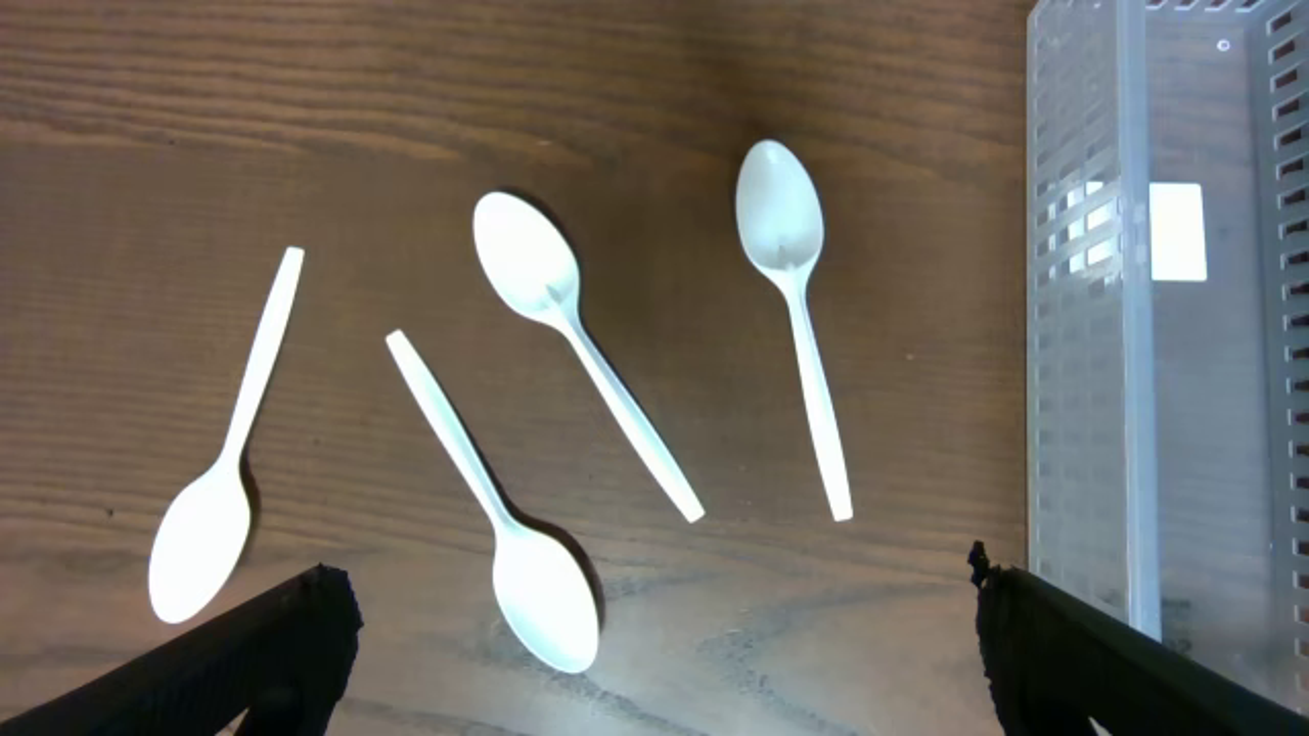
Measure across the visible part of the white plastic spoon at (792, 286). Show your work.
Actual size ~ 17.1 cm
Endpoints: (764, 141), (839, 520)
Size in pixels = sqrt((839 - 764)**2 + (520 - 141)**2) = 386 px
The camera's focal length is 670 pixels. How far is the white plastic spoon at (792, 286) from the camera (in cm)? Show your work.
Distance = focal length * actual size / size in pixels = 670 * 17.1 / 386 = 29.7 cm
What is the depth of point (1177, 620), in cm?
28.3
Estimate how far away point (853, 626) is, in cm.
28.7
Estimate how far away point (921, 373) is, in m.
0.297
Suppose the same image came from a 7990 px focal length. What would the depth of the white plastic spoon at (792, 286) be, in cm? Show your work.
Distance = focal length * actual size / size in pixels = 7990 * 17.1 / 386 = 354.0 cm
